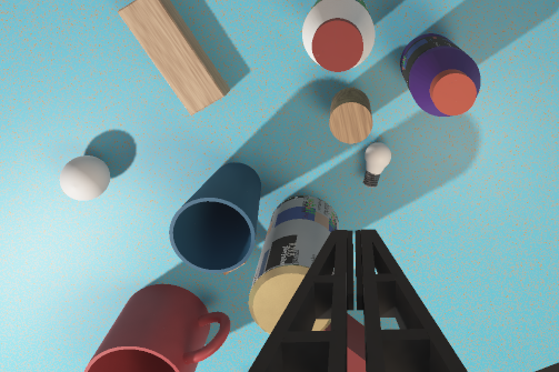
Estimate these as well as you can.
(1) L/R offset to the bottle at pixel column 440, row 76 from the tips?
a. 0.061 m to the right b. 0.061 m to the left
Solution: a
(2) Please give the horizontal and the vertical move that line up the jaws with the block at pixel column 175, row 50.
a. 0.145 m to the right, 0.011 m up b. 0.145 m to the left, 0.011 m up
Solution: b
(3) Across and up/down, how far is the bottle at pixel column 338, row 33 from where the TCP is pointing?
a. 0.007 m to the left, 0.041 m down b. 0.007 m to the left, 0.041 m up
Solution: b
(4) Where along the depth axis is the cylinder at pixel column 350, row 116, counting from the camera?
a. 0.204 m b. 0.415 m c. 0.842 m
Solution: b
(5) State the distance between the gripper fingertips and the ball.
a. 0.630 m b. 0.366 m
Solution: b
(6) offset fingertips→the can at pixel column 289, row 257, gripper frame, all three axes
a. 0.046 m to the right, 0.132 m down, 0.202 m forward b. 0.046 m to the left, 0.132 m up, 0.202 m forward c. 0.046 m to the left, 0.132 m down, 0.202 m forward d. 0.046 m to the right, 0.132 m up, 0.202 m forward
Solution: c
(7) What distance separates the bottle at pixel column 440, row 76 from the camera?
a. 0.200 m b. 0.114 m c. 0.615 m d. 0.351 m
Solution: d
